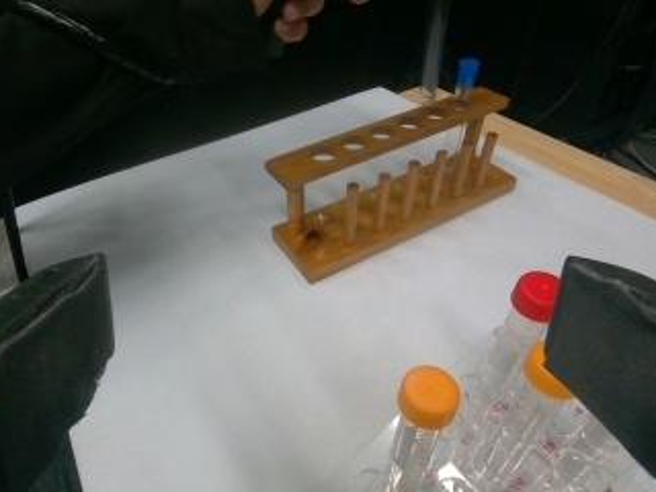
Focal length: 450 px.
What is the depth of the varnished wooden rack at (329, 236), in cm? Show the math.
True size ≈ 20.4 cm
Edges: (276, 226), (492, 147)
Size in the image = √((492 − 276)² + (226 − 147)²) = 230 px
Distance from the camera = focal length × true size ÷ size in the image = 450 × 20.4 ÷ 230 = 39.9 cm
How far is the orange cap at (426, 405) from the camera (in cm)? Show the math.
True size ≈ 2.2 cm
Edges: (421, 427), (436, 368)
Size in the image = √((436 − 421)² + (427 − 368)²) = 61 px
Distance from the camera = focal length × true size ÷ size in the image = 450 × 2.2 ÷ 61 = 16.2 cm
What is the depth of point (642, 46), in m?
1.40
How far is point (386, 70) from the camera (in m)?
1.56
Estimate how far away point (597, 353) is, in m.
0.07
